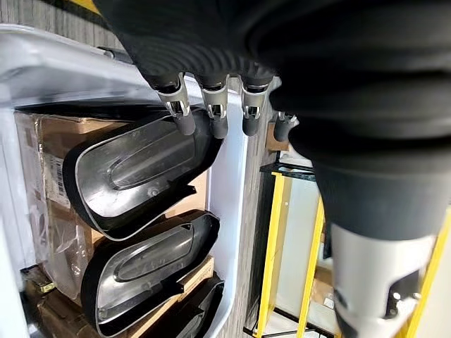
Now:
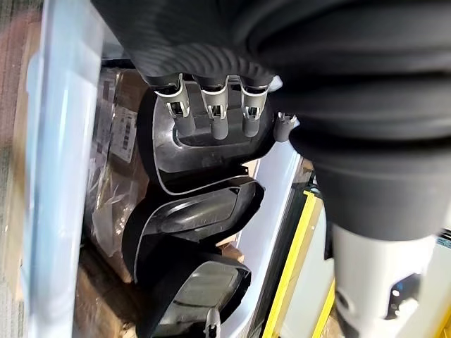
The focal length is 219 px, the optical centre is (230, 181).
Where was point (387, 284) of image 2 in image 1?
on the gripper
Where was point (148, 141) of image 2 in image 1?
[76, 195]
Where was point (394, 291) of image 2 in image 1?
on the gripper
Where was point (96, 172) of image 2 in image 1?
[41, 219]
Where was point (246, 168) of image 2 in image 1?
[193, 187]
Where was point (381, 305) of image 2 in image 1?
on the gripper
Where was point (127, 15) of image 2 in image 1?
on the gripper
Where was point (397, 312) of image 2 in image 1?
on the gripper
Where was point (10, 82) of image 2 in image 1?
out of view
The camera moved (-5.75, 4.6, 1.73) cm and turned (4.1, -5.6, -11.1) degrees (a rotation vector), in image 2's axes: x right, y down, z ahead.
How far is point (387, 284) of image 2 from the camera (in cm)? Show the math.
Match in image 1: it moves with the camera, so can't triangulate
Depth ≈ 6.2 cm
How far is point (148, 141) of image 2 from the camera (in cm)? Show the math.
Match in image 1: (76, 195)
Lens distortion: small
Without the rotation = (76, 195) rotated by (-4.1, 5.6, 11.1) degrees = (104, 183)
Shift in x = 104 − 148 = -44 px
Pixels from centre = 104 − 230 = -126 px
Depth = (focal length × move right − pixels from centre × move ahead) ÷ shift = (219 × (-5.75) − (-126) × 1.73) ÷ (-44) = (-1259.25 − (-217.98)) ÷ (-44) = -1041.27 ÷ (-44) = 23.7 cm
